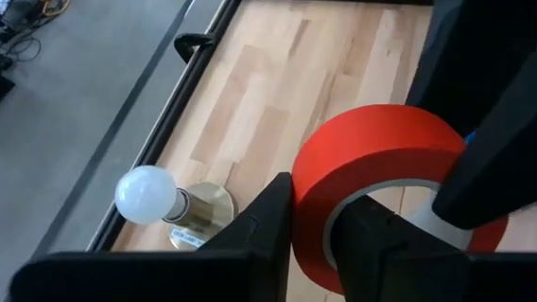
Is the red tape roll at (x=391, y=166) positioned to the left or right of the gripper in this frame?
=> right
